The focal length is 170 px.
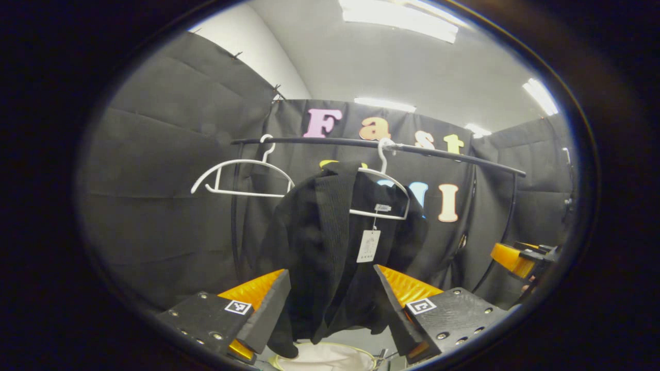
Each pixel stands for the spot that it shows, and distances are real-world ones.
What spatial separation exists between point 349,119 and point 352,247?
109.4 centimetres

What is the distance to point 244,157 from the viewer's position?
116.0cm

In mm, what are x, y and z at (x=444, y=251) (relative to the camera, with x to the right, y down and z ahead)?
(715, 458, 759)

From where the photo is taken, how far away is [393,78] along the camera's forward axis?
2137 mm

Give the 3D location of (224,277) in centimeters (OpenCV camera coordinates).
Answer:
(-75.5, 74.8, 82.9)

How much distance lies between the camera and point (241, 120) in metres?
1.06

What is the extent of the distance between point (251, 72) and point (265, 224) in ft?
4.84

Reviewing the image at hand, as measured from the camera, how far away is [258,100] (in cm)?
121.7

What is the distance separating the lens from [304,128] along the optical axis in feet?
4.10

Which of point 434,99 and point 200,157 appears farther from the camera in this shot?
point 434,99

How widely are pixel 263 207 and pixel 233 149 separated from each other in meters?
0.54

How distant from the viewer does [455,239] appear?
738 millimetres

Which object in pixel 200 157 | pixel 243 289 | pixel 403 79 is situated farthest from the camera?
pixel 403 79

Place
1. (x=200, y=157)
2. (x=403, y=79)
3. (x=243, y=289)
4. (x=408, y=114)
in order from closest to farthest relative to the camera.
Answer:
(x=243, y=289) < (x=200, y=157) < (x=408, y=114) < (x=403, y=79)

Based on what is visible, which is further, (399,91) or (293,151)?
(399,91)

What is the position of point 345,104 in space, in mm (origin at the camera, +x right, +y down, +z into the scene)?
(129, -749, 1182)

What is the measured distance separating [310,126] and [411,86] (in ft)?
8.01

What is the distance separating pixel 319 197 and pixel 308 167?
954mm

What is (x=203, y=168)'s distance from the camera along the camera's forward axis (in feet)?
2.53

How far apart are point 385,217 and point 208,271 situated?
3.666 feet

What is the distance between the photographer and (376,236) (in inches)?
14.64

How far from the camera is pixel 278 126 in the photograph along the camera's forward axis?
1352 millimetres

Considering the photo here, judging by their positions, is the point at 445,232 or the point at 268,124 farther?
the point at 268,124
